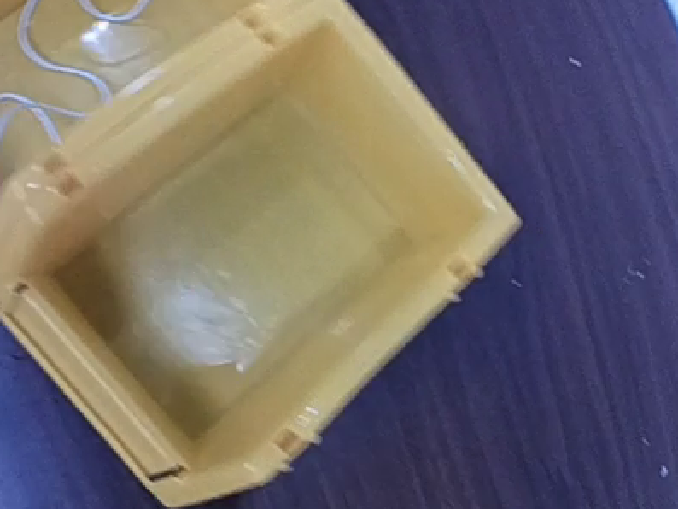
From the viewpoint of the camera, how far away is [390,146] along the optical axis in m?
0.241

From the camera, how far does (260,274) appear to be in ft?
0.874

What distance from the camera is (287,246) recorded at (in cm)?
27.2

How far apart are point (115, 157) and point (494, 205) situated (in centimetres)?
14.0

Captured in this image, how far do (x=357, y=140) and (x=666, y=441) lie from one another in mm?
290

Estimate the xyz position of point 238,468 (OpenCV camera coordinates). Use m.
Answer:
(-0.034, 0.073, 0.186)

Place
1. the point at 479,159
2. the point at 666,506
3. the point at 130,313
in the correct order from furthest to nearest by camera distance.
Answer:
the point at 666,506 → the point at 479,159 → the point at 130,313

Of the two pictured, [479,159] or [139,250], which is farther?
[479,159]

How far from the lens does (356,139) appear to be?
26.0 cm

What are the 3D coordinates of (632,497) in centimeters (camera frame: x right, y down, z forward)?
(19.3, 16.0, 32.5)

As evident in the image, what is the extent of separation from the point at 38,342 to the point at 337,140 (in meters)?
0.165

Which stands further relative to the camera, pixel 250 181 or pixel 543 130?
pixel 543 130

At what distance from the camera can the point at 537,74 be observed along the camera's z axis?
331mm

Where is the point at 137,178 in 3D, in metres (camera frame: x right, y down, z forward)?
(-0.078, -0.029, 0.213)

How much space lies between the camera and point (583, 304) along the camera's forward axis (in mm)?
323

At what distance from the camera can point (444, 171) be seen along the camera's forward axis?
222 mm

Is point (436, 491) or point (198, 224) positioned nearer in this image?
point (198, 224)

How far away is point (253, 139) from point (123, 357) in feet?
0.387

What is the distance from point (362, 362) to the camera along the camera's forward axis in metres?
0.199

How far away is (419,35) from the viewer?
30.8 centimetres

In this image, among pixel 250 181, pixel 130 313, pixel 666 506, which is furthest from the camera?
pixel 666 506

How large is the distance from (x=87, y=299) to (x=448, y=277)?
154 millimetres

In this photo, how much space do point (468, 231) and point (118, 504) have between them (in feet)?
0.646
